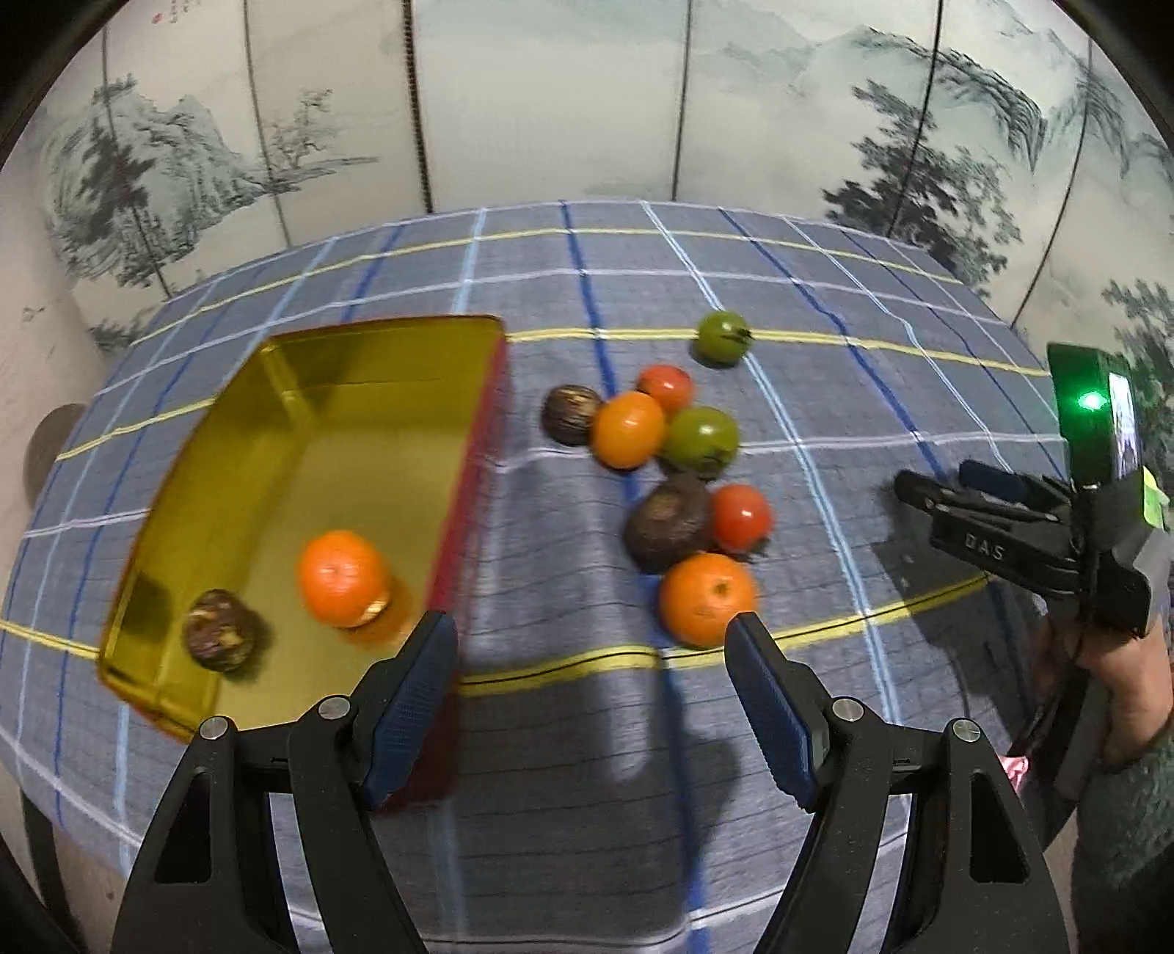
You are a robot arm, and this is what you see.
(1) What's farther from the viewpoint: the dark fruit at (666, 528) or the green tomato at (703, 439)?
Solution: My answer is the green tomato.
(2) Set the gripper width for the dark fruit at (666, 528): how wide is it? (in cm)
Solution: Approximately 4.0 cm.
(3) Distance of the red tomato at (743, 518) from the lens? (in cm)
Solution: Maybe 18.4 cm.
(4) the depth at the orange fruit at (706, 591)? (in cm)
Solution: 16.1 cm from the camera.
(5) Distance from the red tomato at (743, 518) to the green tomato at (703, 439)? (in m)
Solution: Looks like 0.044 m.
